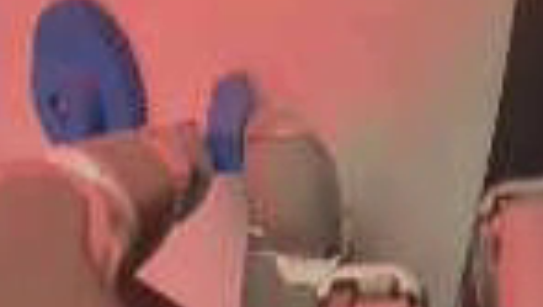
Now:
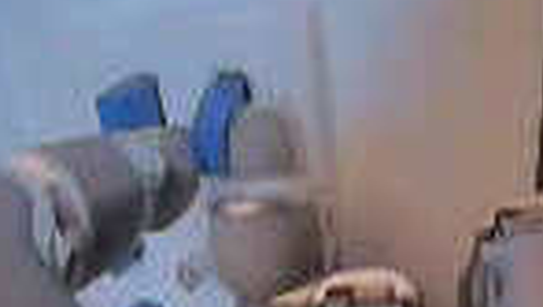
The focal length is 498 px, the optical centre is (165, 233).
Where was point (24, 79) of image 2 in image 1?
out of view
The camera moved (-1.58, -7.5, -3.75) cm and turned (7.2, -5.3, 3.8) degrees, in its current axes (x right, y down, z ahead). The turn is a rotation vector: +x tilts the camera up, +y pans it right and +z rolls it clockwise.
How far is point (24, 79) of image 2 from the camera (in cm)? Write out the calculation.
Match in image 1: out of view, so can't triangulate
Depth by eye ≈ 22.6 cm
